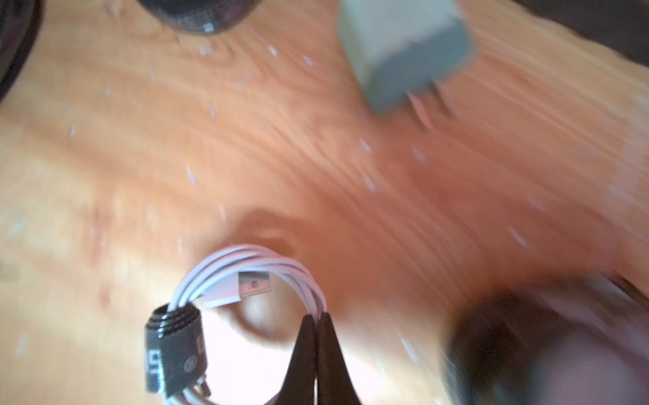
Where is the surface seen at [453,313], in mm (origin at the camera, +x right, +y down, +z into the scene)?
(66, 53, 110)

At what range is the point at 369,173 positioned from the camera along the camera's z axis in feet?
0.387

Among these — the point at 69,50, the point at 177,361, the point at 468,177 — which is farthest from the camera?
the point at 69,50

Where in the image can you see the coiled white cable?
[253, 266]

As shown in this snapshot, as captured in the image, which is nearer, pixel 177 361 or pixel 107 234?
pixel 177 361

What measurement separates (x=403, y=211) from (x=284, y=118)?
0.254ft

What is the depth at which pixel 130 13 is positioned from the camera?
0.447 ft

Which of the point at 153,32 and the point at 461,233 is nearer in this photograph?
the point at 461,233

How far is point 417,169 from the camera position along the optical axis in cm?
11.7

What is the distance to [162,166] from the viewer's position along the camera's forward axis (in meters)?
0.126

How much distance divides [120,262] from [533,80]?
0.239 meters

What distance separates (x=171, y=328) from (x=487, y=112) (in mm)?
179

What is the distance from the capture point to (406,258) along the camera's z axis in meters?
0.113

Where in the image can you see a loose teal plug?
(404, 45)

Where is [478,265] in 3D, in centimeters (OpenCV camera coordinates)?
(7.9, 3.1, 11.2)

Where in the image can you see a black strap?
(172, 350)

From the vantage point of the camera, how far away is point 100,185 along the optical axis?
12.8 cm

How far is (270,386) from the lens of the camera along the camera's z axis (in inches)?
4.52

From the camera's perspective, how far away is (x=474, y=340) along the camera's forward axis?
0.109 m

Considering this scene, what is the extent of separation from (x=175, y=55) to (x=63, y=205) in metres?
0.102
